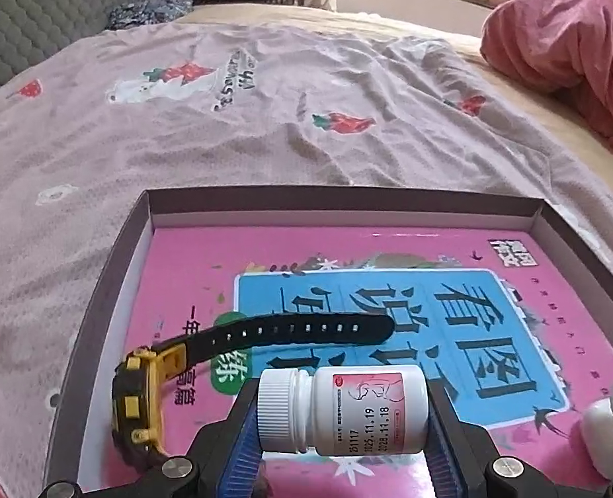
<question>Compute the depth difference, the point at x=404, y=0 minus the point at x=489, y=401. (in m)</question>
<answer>2.248</answer>
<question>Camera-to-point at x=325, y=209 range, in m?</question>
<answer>0.278</answer>
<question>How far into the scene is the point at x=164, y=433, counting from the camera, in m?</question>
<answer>0.154</answer>
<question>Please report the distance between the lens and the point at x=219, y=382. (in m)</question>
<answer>0.178</answer>
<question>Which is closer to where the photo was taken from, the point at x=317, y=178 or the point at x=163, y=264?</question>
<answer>point at x=163, y=264</answer>
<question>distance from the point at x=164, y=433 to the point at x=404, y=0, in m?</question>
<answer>3.001</answer>
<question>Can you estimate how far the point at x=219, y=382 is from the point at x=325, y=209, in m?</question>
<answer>0.143</answer>
